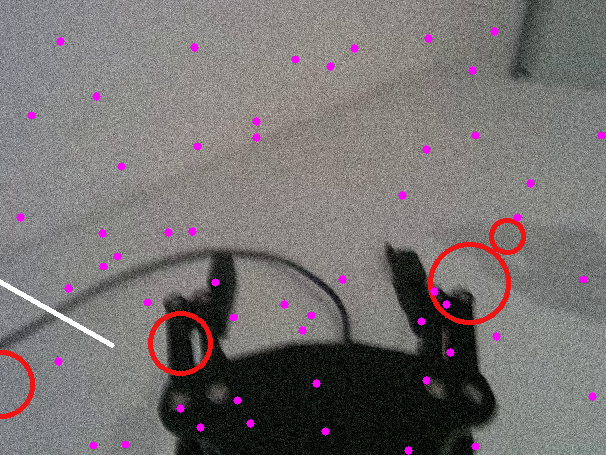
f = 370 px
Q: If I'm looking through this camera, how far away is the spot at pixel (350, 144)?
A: That's 49.4 centimetres.
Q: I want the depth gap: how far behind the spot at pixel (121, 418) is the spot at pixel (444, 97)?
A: Around 42.8 centimetres deeper.
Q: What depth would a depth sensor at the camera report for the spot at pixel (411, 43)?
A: Roughly 65.4 centimetres from the viewpoint.
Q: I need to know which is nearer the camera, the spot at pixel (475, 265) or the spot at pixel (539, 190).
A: The closer one is the spot at pixel (475, 265).
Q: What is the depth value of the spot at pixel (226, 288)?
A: About 15.3 centimetres.
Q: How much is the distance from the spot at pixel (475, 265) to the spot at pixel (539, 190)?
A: Somewhere around 14.5 centimetres.
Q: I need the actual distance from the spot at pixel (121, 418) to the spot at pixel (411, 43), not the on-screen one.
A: Around 68.9 centimetres.
